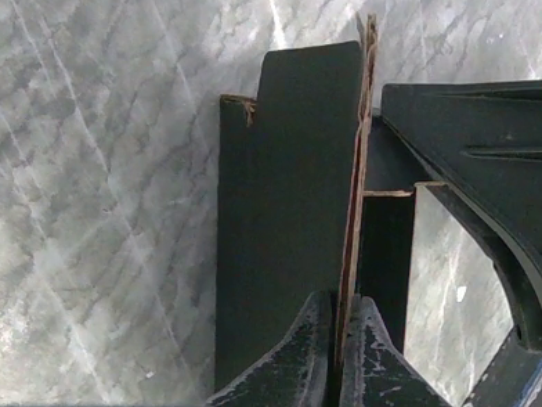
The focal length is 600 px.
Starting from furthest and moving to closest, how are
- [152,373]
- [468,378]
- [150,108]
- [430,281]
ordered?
[468,378], [430,281], [152,373], [150,108]

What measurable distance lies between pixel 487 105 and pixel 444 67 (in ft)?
0.24

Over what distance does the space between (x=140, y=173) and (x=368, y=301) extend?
98mm

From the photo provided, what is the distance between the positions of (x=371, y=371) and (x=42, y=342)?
137 millimetres

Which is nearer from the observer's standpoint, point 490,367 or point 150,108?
point 150,108

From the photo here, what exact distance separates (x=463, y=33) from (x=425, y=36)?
1.09 inches

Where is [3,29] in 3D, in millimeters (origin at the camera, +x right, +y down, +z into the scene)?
(-69, -45, 172)

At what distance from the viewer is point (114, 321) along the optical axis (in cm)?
20.9

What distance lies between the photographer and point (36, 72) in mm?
179

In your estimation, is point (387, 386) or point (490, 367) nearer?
point (387, 386)

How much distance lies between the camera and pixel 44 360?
198mm

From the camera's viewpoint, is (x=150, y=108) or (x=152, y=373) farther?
(x=152, y=373)

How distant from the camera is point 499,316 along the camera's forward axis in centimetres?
36.0

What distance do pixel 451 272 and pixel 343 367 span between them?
237 mm

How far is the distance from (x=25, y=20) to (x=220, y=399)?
0.428 ft

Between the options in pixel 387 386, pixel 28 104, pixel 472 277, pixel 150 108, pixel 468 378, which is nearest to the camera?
pixel 387 386

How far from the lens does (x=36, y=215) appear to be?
187 millimetres

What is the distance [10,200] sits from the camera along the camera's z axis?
0.598 ft

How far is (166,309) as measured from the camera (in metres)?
0.22

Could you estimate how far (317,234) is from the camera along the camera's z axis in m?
0.17

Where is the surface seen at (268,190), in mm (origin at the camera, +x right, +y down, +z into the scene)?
(0, -4, 197)

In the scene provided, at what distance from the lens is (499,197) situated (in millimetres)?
198

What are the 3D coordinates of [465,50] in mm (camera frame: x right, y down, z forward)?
(94, -74, 281)
